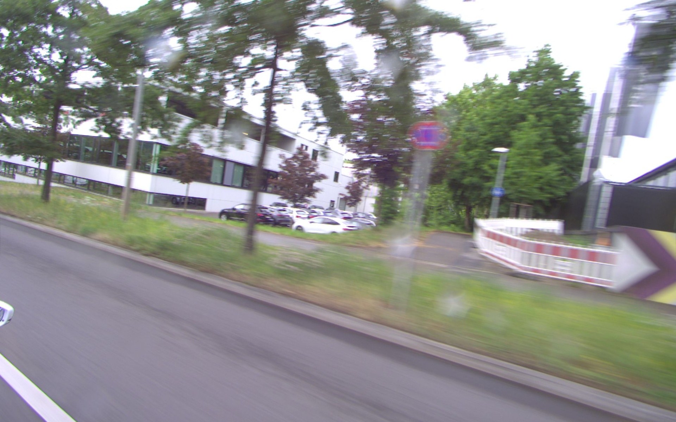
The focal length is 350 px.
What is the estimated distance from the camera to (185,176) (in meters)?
22.7

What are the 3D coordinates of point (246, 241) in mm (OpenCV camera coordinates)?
(-2208, 481, 8296)

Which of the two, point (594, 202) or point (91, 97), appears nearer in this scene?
point (594, 202)

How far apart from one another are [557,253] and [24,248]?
12.8m

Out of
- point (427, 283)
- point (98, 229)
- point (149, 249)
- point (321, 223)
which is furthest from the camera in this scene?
point (321, 223)

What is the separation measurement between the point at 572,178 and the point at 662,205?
9840 mm

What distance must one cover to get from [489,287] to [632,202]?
10.4m

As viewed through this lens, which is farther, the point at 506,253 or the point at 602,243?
the point at 506,253

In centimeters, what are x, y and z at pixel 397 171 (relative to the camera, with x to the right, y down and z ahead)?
(307, -248, 1840)

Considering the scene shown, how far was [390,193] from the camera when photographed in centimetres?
1826

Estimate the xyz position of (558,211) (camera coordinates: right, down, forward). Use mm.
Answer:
(15324, -584, 24293)

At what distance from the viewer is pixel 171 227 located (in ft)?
38.0

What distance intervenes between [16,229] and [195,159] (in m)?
12.7

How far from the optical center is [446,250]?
12.9 meters

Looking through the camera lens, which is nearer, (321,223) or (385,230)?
(385,230)

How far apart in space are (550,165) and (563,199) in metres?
2.15

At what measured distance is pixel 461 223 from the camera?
37.5 meters

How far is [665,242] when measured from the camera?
331 inches

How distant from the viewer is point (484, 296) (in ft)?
19.9

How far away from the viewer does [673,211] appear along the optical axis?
12337 millimetres

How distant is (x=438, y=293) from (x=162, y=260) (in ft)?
18.6

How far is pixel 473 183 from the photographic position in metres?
21.2

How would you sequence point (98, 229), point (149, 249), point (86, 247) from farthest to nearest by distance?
point (98, 229) → point (86, 247) → point (149, 249)
